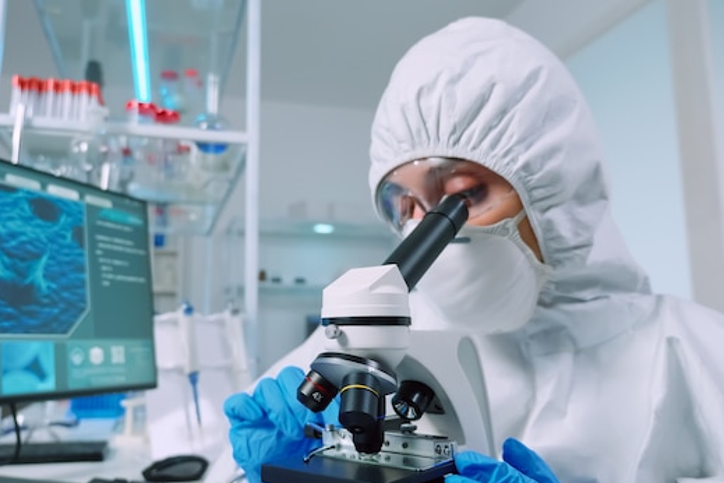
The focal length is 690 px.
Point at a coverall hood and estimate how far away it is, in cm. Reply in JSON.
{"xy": [514, 141], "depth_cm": 70.7}
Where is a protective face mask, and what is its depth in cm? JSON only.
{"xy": [484, 278], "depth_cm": 73.8}
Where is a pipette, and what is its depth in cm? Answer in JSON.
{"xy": [191, 355], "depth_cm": 99.0}
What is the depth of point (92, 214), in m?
0.834
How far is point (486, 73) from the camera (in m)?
0.723
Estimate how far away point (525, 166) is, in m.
0.708
